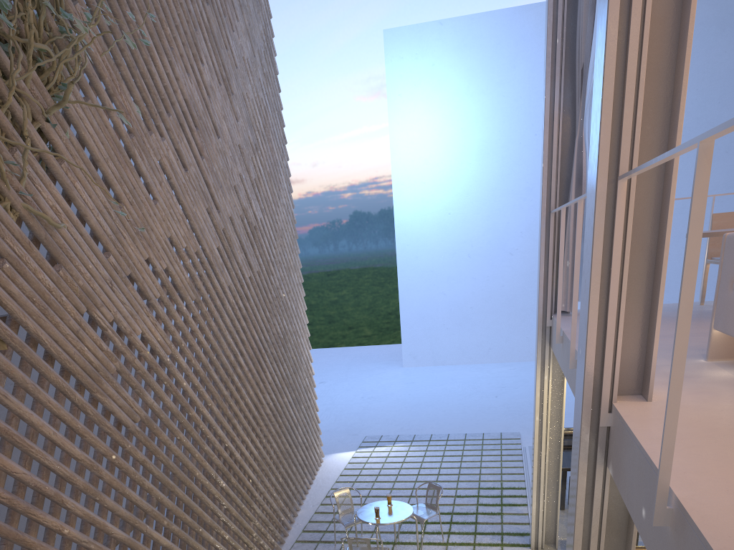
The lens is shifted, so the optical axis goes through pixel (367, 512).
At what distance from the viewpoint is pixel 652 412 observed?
1.34 metres

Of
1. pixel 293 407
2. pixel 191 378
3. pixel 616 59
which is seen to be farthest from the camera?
pixel 293 407

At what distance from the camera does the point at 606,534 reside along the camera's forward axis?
5.41 ft

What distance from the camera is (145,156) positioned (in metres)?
2.26

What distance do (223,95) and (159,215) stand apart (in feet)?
4.44

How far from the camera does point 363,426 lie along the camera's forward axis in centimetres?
658

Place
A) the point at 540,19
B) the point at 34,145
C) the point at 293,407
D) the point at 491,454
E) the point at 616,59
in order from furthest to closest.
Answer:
1. the point at 540,19
2. the point at 491,454
3. the point at 293,407
4. the point at 34,145
5. the point at 616,59

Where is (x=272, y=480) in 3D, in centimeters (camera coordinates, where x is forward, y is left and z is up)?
(383, 62, 21)

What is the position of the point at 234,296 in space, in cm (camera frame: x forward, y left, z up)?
(325, 73, 119)

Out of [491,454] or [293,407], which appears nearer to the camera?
[293,407]

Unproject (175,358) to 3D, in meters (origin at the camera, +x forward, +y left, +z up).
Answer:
(2.47, 0.80, 0.64)

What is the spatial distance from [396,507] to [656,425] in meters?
2.43

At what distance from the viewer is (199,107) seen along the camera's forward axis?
2.81 meters

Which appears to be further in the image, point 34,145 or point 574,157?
point 574,157

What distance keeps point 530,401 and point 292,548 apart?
416 cm

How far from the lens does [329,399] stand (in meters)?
7.95

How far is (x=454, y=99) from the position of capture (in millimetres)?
7946

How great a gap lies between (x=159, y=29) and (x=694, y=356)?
8.09ft

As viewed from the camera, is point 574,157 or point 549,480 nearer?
point 574,157

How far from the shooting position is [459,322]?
9122 millimetres

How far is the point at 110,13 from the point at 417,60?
7407 millimetres

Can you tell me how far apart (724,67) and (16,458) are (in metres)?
9.11

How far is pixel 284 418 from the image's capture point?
419 centimetres
